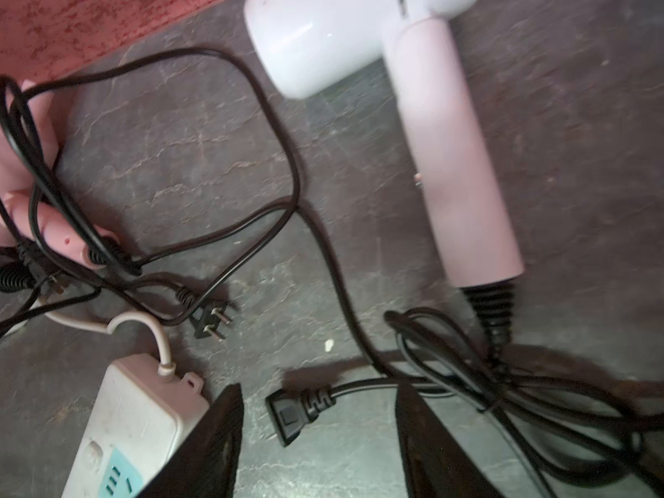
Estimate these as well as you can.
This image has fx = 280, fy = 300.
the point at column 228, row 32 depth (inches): 9.4
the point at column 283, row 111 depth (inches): 8.3
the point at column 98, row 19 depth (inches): 11.2
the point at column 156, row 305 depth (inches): 9.0
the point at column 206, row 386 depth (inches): 8.1
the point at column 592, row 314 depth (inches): 5.5
